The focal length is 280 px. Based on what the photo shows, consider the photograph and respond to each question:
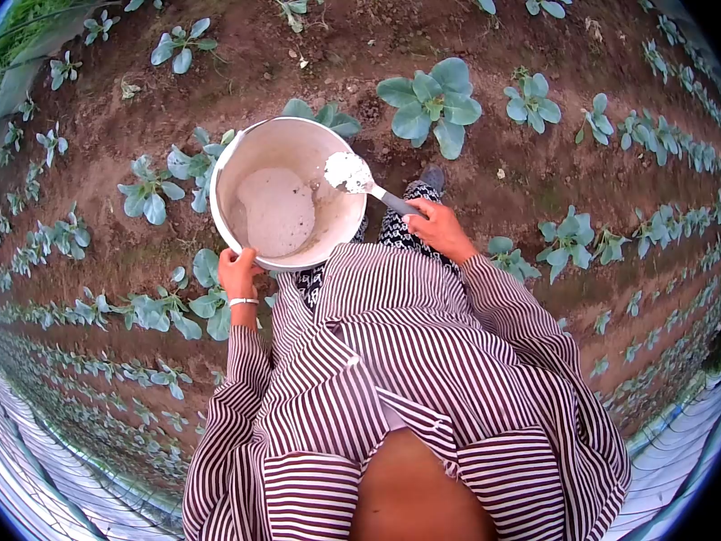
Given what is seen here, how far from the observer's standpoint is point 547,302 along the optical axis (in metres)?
1.360

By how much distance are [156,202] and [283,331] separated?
1059 mm

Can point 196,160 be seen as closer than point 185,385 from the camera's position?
Yes

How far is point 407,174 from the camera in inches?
44.16

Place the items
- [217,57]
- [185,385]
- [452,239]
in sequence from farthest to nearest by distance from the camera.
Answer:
1. [185,385]
2. [217,57]
3. [452,239]

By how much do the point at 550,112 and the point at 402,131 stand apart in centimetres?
64.3

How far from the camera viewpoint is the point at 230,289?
16.73 inches

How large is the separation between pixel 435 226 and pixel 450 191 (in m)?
0.827

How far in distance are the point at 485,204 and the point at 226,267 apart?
1115 millimetres

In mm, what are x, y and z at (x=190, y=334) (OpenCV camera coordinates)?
(-932, 365, 1290)

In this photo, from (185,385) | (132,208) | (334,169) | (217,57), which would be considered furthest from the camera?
(185,385)

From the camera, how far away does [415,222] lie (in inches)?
17.57

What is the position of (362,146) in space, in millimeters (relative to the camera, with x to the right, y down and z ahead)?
(12, -500, 1044)

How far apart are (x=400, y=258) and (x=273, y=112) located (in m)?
0.886

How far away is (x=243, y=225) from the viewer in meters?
0.765

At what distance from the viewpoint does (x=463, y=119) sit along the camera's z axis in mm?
810

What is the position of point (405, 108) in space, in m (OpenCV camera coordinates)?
(0.163, -0.557, 0.834)

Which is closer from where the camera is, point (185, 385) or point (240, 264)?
point (240, 264)

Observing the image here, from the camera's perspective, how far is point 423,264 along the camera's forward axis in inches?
19.14

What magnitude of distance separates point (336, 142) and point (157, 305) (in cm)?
127.4

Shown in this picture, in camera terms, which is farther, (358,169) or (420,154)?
(420,154)

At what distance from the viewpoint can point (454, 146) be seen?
2.963 ft

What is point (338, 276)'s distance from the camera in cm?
41.2
